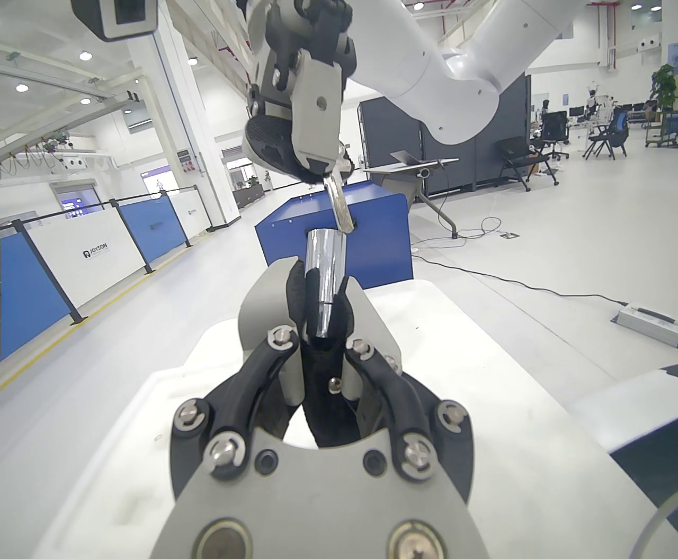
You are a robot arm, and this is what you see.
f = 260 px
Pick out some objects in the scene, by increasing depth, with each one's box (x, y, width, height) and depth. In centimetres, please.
blue box: [255, 181, 158, 108], 69.3 cm
gray folding table: [364, 158, 95, 80], 242.3 cm
laptop: [389, 150, 35, 16], 244.0 cm
blue and white barrier: [0, 188, 211, 171], 246.6 cm
dark gray partition panel: [475, 76, 55, 107], 353.1 cm
black office chair: [496, 136, 63, 56], 361.3 cm
dark gray partition panel: [359, 97, 64, 70], 370.9 cm
dark gray partition panel: [422, 123, 54, 72], 390.5 cm
black office chair: [539, 111, 30, 50], 452.8 cm

